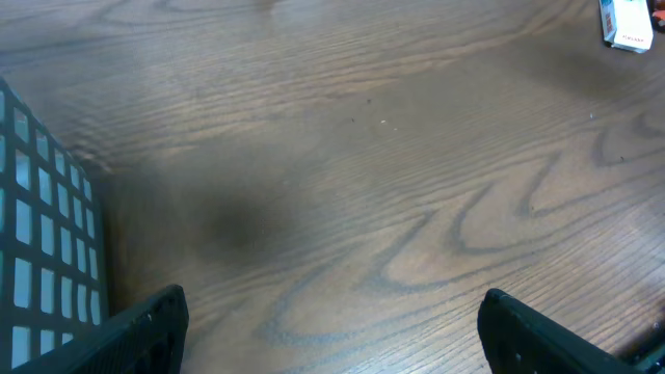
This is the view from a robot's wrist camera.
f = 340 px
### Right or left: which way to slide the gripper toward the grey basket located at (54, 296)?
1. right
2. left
2. left

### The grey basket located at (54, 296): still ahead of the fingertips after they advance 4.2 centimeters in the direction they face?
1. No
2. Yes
2. Yes

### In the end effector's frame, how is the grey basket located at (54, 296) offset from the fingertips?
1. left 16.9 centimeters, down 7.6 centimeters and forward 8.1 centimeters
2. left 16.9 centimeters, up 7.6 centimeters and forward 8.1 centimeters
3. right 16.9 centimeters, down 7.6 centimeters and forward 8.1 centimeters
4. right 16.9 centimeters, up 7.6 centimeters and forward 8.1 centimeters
1. left 16.9 centimeters, down 7.6 centimeters and forward 8.1 centimeters

